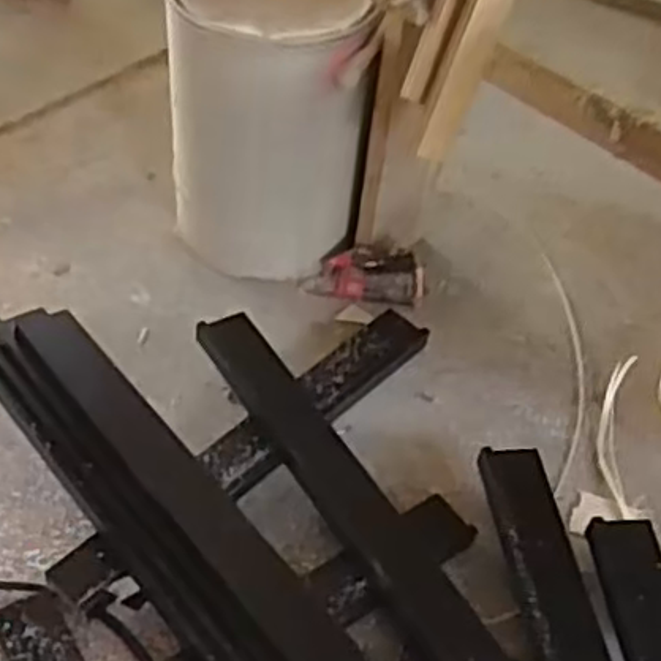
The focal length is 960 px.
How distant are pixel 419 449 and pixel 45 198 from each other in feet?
1.45

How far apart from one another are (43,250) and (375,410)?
0.34m

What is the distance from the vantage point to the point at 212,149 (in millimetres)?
799

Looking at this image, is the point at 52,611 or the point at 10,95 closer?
the point at 52,611

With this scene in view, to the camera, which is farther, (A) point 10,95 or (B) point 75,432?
(A) point 10,95

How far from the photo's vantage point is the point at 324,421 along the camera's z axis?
0.73 metres

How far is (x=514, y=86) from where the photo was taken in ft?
3.13

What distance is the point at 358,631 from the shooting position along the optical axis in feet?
2.18

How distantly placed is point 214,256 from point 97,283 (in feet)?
0.35

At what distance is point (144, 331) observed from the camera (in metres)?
0.82

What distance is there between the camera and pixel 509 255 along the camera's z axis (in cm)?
92.3

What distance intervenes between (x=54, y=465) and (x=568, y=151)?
643 millimetres

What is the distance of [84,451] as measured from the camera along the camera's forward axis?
650mm

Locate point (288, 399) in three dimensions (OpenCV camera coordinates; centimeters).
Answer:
(-3.3, 5.4, 74.4)

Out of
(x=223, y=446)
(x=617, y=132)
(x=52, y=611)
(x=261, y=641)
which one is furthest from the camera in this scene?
(x=617, y=132)

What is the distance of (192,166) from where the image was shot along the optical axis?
2.730 ft

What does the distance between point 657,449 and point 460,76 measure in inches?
13.03

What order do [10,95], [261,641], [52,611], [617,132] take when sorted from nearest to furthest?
1. [261,641]
2. [52,611]
3. [617,132]
4. [10,95]

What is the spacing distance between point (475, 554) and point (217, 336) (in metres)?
0.26

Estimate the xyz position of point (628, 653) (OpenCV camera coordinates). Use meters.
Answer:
(0.194, 0.212, 0.628)

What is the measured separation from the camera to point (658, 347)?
0.85 m

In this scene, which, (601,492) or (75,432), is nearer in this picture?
(75,432)

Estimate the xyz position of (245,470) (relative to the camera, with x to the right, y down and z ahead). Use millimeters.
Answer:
(-64, 105, 713)
